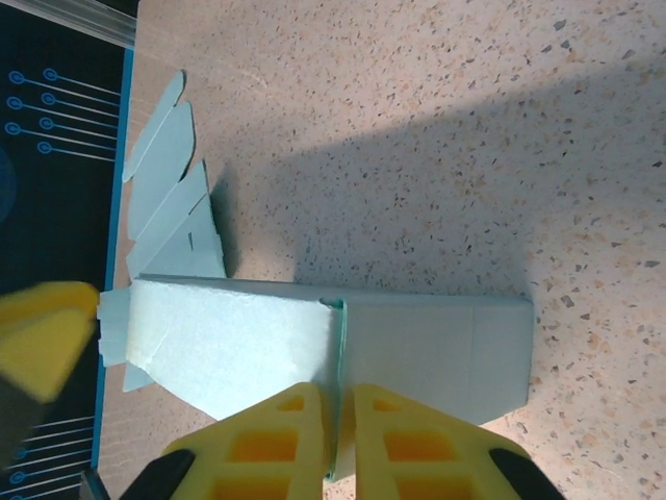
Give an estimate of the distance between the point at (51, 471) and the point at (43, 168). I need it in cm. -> 47.5 cm.
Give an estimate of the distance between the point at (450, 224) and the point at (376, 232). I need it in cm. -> 4.5 cm.
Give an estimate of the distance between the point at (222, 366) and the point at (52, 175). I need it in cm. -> 65.5 cm.
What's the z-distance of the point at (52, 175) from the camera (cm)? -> 62.0 cm.
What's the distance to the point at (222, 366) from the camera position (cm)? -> 12.5 cm.
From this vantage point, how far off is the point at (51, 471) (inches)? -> 25.1 in.
